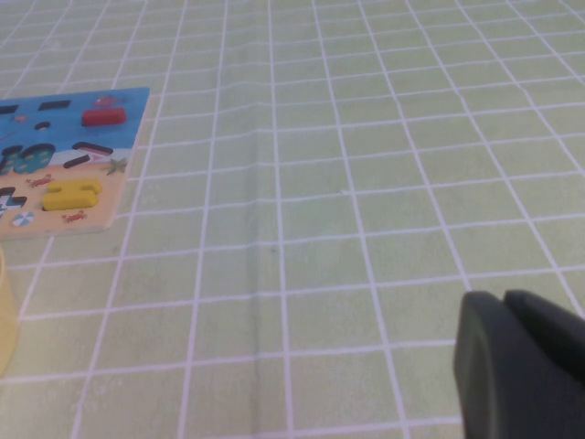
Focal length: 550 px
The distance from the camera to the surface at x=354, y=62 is 0.492 m.
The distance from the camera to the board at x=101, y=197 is 0.383 m.
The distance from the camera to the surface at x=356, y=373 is 0.257 m.
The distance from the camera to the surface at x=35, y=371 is 0.282 m.
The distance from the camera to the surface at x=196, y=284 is 0.314 m.
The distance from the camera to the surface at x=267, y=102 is 0.458 m.
